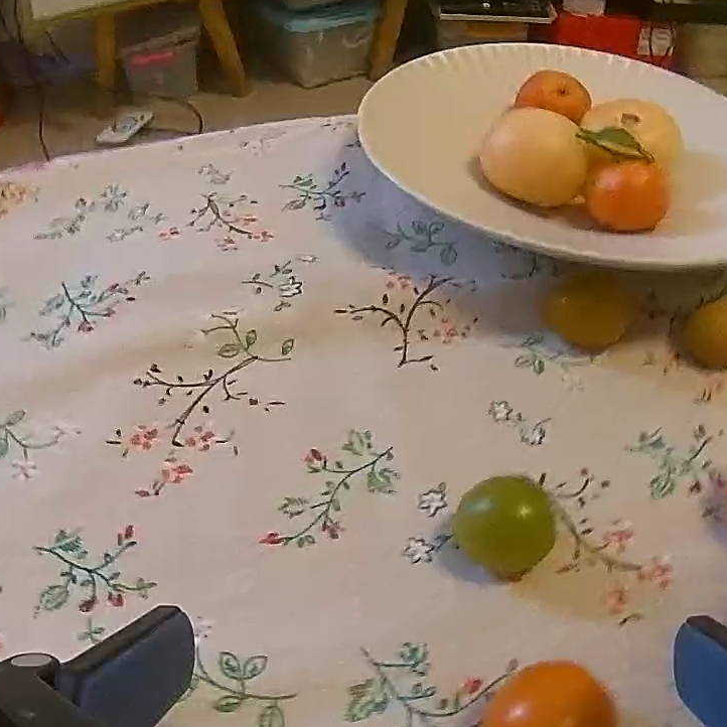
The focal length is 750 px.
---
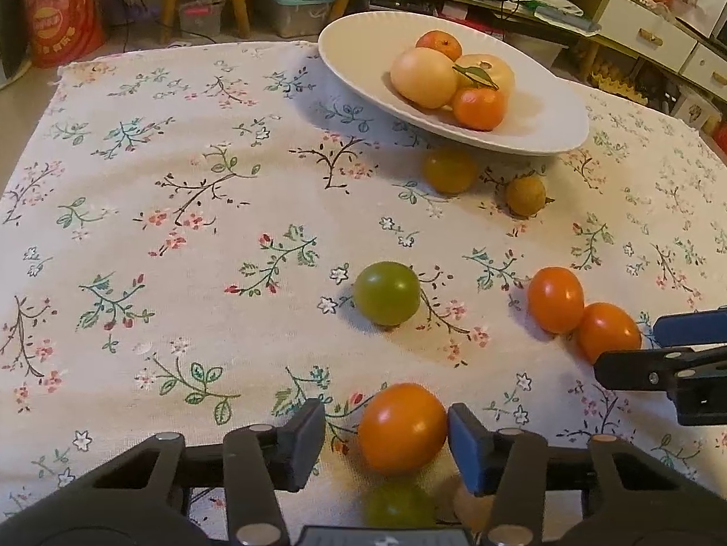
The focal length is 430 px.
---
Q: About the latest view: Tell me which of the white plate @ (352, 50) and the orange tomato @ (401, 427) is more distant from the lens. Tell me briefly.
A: The white plate, by depth.
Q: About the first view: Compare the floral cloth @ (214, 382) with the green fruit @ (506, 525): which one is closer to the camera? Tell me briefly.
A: Looks like the green fruit.
